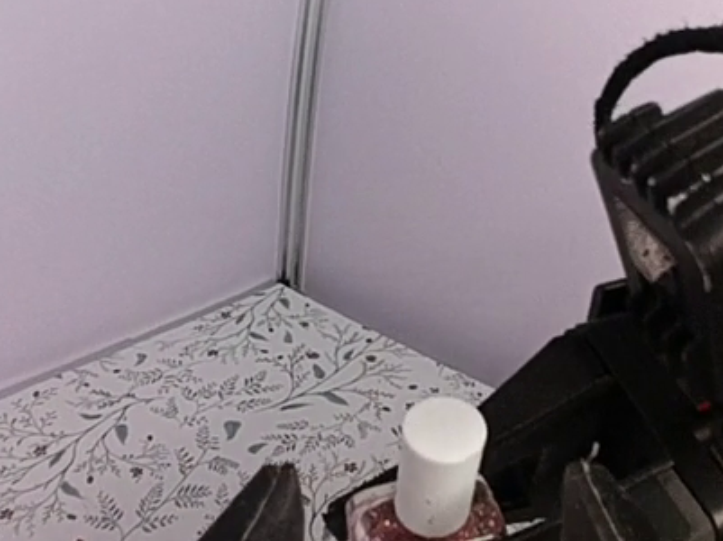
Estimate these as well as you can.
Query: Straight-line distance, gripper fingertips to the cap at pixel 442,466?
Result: 10 millimeters
